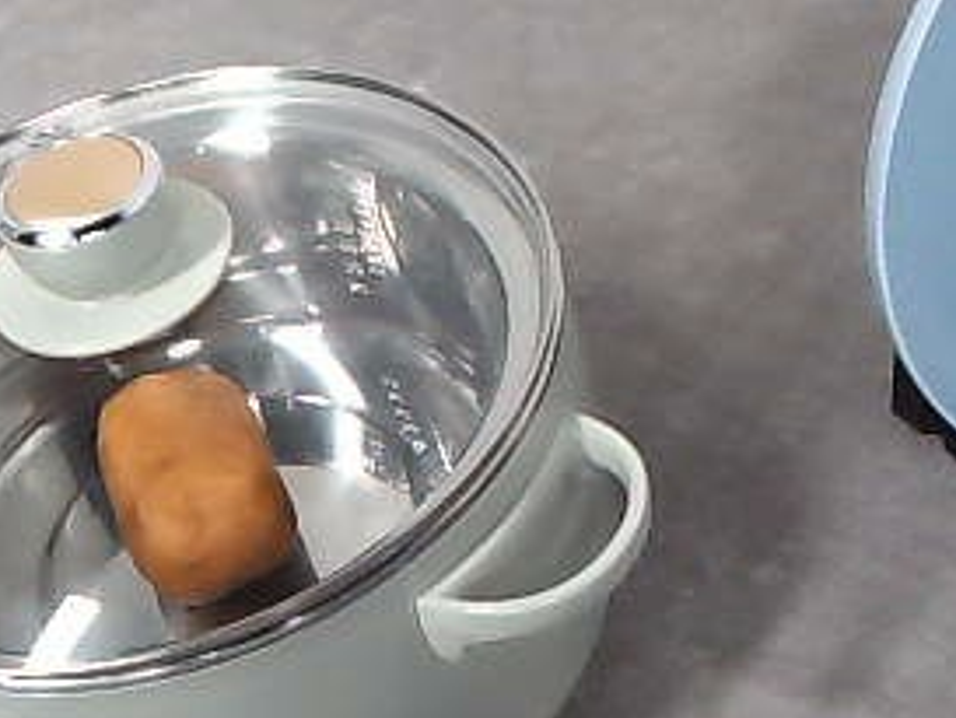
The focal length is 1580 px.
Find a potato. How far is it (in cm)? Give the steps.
Pixel: (201, 492)
Endpoints: (114, 512), (272, 455)
Size in the image = √((272 − 114)² + (512 − 455)²) = 168 px
Real size ≈ 5.1 cm
Distance from the camera = focal length × real size ÷ size in the image = 1580 × 5.1 ÷ 168 = 48.0 cm
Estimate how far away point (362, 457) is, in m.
0.56
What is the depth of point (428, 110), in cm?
48.0
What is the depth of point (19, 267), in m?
0.43
